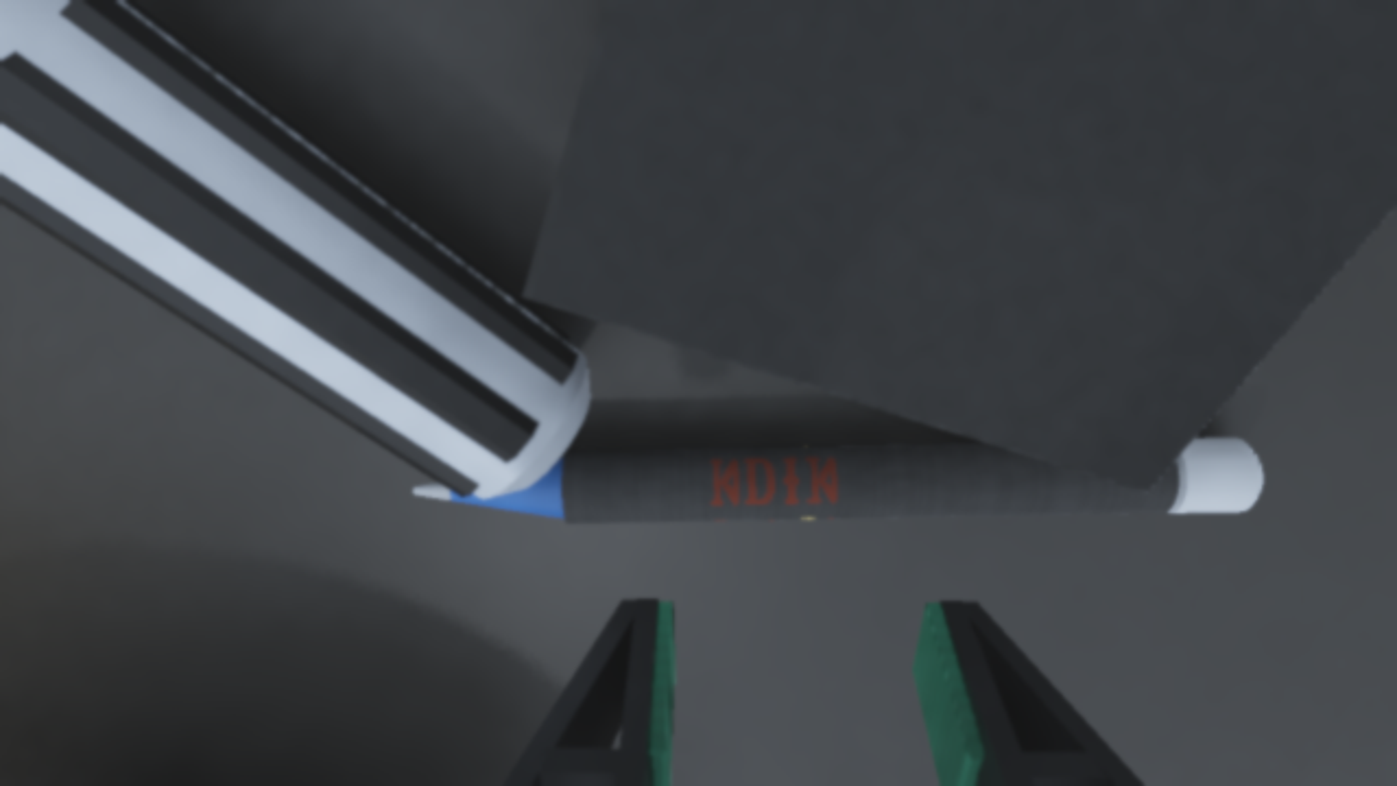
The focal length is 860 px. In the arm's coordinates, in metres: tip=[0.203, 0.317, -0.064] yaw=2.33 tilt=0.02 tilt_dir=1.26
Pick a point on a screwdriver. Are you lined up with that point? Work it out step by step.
Screwdriver: at (276, 245)
Spot straight below the gripper: (782, 516)
Gap right in the picture ≈ -0.051 m
Gap up in the picture ≈ 0.045 m
Picture right, in the arm's axes = (cos(yaw), sin(yaw)) = (cos(2.33), sin(2.33)) = (-0.688, 0.725)
Picture up, in the arm's axes = (-sin(yaw), cos(yaw)) = (-0.725, -0.688)
Move = gap right · picture right + gap up · picture up = -0.051 · (-0.688, 0.725) + 0.045 · (-0.725, -0.688) = (0.002, -0.068) m
New position = tip + move = (0.203, 0.317) + (0.002, -0.068) = (0.205, 0.249) m
Distance to move = √(0.002² + (-0.068)²) = 0.068 m
Lined up (within 0.02 m)? 0.068 ≥ 0.02, so no
